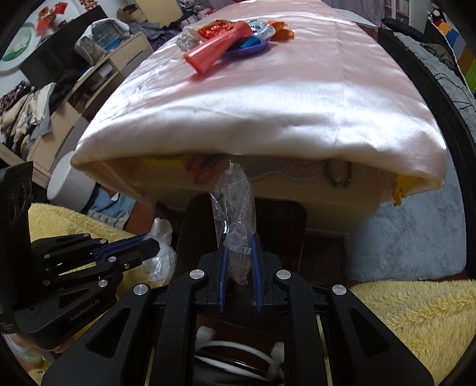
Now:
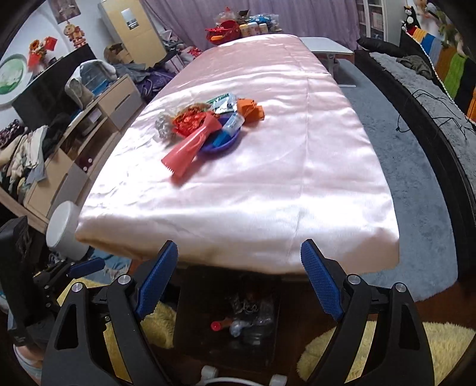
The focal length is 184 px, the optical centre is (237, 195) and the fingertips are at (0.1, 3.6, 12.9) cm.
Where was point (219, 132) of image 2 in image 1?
[249, 37]
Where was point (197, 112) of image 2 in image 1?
[225, 23]
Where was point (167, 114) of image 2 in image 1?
[192, 28]
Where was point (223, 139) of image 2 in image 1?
[253, 43]
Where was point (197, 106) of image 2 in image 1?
[225, 20]
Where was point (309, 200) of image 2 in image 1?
[352, 87]
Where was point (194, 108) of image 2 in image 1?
[222, 20]
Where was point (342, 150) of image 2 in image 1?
[375, 66]
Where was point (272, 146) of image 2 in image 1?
[305, 53]
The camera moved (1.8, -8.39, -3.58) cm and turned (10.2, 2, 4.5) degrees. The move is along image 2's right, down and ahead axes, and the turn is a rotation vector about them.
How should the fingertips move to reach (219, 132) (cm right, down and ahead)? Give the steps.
Match in image 1: (249, 37)
Lens distortion: too large to triangulate
Depth by eye ≈ 23.9 cm
Right of the camera ≈ -2.5 cm
Down from the camera ≈ -8.7 cm
From the fingertips = (right, down, depth) - fingertips = (-2.5, -8.7, 23.9) - (0.1, 3.6, 12.9) = (-2.6, -12.3, 11.0) cm
Is that point where the fingertips would close? no
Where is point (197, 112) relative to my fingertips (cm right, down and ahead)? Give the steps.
Match in image 1: (225, 23)
Lens distortion: too large to triangulate
Depth by eye ≈ 24.9 cm
Right of the camera ≈ -6.0 cm
Down from the camera ≈ -12.4 cm
From the fingertips = (right, down, depth) - fingertips = (-6.0, -12.4, 24.9) - (0.1, 3.6, 12.9) = (-6.1, -16.0, 12.0) cm
Is that point where the fingertips would close? no
